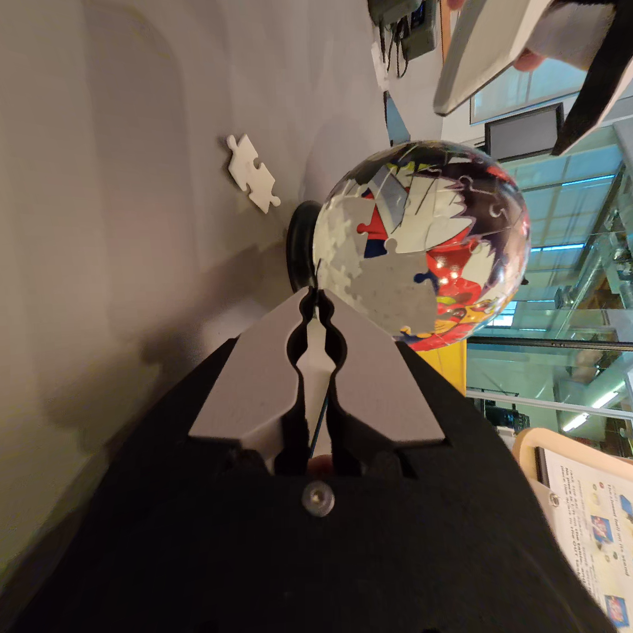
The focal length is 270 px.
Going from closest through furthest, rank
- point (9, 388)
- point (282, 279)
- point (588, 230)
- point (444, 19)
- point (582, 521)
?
point (9, 388) < point (282, 279) < point (582, 521) < point (444, 19) < point (588, 230)

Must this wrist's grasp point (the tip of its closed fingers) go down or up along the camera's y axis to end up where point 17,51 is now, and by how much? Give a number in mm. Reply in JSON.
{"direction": "up", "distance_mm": 55}

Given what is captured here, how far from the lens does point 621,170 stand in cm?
393.9

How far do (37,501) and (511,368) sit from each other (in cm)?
577.7

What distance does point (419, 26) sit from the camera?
0.473 metres

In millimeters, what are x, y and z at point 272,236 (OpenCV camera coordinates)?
(-27, -49, 164)

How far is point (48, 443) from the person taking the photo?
7.7cm

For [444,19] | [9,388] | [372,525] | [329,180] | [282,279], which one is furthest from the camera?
[444,19]

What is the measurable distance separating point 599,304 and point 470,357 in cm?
209.0

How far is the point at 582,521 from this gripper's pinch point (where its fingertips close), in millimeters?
382

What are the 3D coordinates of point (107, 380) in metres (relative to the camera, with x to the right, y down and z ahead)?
(-0.070, 0.022, 0.089)

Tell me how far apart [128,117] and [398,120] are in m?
0.483

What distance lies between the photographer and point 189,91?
11.3 cm

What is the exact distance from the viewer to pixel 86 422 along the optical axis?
0.277 ft

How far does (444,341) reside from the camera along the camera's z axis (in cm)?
14.7

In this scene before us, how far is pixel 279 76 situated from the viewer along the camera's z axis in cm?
16.7

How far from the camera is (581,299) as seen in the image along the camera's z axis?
461.3 cm

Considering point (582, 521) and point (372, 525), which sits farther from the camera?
point (582, 521)

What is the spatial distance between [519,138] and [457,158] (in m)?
1.669

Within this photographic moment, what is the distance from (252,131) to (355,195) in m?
0.069

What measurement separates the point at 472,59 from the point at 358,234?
0.070 metres

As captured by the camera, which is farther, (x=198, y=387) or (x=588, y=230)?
(x=588, y=230)

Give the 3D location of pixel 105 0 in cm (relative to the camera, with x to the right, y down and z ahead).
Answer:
(-6.9, -10.3, 8.7)

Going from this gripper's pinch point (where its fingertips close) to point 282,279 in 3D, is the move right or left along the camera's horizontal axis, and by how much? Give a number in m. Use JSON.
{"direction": "left", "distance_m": 0.023}

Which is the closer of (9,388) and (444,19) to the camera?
(9,388)

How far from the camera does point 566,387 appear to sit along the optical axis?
14.244 ft

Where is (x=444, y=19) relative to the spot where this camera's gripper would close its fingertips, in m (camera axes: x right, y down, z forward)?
(0.479, -1.096, 0.841)
